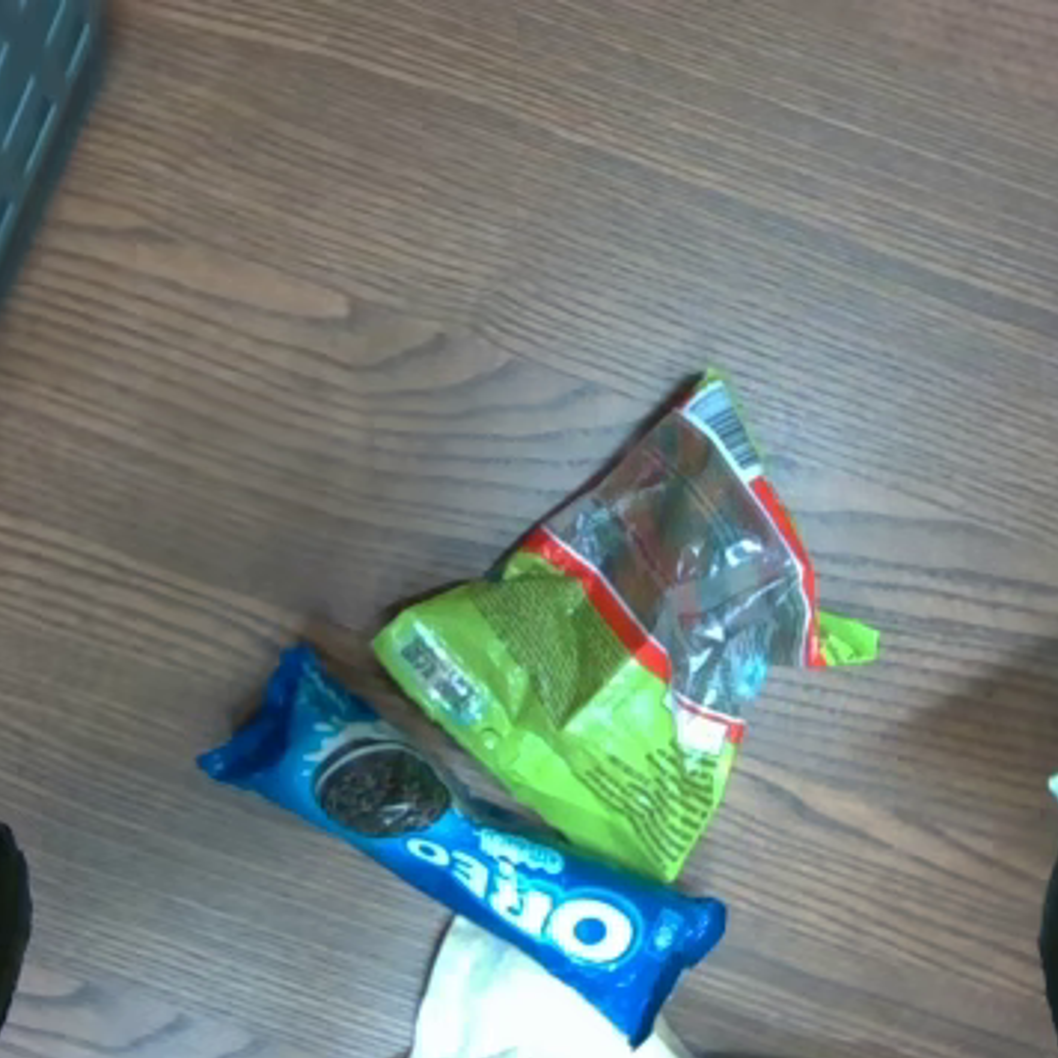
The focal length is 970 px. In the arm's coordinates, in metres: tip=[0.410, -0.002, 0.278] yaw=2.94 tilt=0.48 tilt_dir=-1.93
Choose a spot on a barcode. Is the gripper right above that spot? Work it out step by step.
Barcode: at (711, 411)
Where the gripper would land: (461, 645)
Gap right in the image ≈ 0.091 m
Gap up in the image ≈ 0.087 m
Image right, in the arm's axes = (cos(yaw), sin(yaw)) = (cos(2.94), sin(2.94)) = (-0.980, 0.200)
Image up, in the arm's axes = (-sin(yaw), cos(yaw)) = (-0.200, -0.980)
Move = gap right × image right + gap up × image up = 0.091 × (-0.980, 0.200) + 0.087 × (-0.200, -0.980) = (-0.107, -0.067) m
Goal = tip + move = (0.410, -0.002) + (-0.107, -0.067) = (0.303, -0.069) m
Distance to move = √((-0.107)² + (-0.067)²) = 0.126 m
Lined up (within 0.02 m)? 0.126 ≥ 0.02, so no
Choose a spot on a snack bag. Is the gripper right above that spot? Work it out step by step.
Snack bag: at (586, 664)
Where the gripper would land: (461, 645)
Gap right in the image ≈ 0.045 m
Gap up in the image ≈ -0.006 m
Image right, in the arm's axes = (cos(yaw), sin(yaw)) = (cos(2.94), sin(2.94)) = (-0.980, 0.200)
Image up, in the arm's axes = (-sin(yaw), cos(yaw)) = (-0.200, -0.980)
Move = gap right × image right + gap up × image up = 0.045 × (-0.980, 0.200) + (-0.006) × (-0.200, -0.980) = (-0.043, 0.015) m
Goal = tip + move = (0.410, -0.002) + (-0.043, 0.015) = (0.367, 0.013) m
Distance to move = √((-0.043)² + 0.015²) = 0.046 m
Lined up (within 0.02 m)? 0.046 ≥ 0.02, so no
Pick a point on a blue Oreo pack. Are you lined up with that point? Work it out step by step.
Blue Oreo pack: at (613, 931)
Where the gripper would land: (461, 645)
Gap right in the image ≈ 0.055 m
Gap up in the image ≈ -0.100 m
Image right, in the arm's axes = (cos(yaw), sin(yaw)) = (cos(2.94), sin(2.94)) = (-0.980, 0.200)
Image up, in the arm's axes = (-sin(yaw), cos(yaw)) = (-0.200, -0.980)
Move = gap right × image right + gap up × image up = 0.055 × (-0.980, 0.200) + (-0.100) × (-0.200, -0.980) = (-0.034, 0.109) m
Goal = tip + move = (0.410, -0.002) + (-0.034, 0.109) = (0.376, 0.107) m
Distance to move = √((-0.034)² + 0.109²) = 0.114 m
Lined up (within 0.02 m)? 0.114 ≥ 0.02, so no
